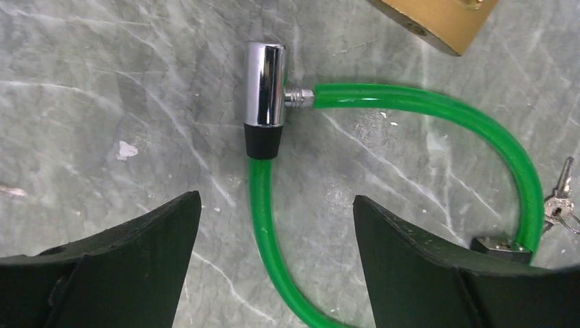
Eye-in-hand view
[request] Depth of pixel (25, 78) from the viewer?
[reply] Approximately 0.15 m
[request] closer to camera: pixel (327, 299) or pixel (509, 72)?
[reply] Pixel (509, 72)
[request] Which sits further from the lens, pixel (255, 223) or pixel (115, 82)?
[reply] Pixel (255, 223)
